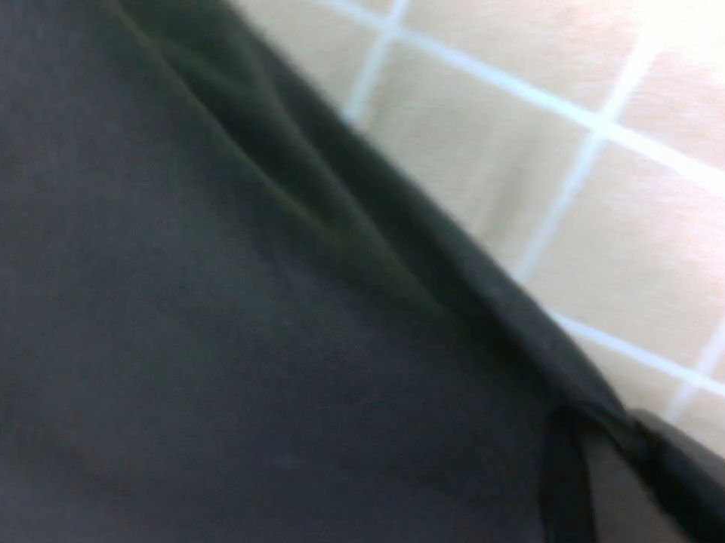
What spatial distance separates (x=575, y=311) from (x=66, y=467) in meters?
0.109

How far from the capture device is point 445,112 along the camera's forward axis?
0.399 ft

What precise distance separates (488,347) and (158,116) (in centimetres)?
7.6

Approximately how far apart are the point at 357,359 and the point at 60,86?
0.239 feet

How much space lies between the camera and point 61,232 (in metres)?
0.129

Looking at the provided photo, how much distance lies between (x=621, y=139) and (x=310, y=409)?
0.078m

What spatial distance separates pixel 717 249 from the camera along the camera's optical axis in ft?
0.416

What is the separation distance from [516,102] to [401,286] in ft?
0.128

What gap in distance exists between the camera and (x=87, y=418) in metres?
0.139

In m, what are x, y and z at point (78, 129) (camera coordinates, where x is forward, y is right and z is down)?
(0.122, -0.050, -0.025)

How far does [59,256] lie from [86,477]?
0.048 metres

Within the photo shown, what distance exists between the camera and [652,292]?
0.424 ft

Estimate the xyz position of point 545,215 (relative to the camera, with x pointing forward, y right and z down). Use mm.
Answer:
(126, 33, -10)

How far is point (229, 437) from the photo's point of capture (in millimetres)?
140

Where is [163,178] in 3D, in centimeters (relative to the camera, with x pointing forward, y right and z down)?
(12.5, -3.6, -1.7)

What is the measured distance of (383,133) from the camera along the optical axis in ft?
0.407

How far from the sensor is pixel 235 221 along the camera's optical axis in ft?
0.417

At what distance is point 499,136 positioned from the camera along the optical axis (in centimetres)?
12.2
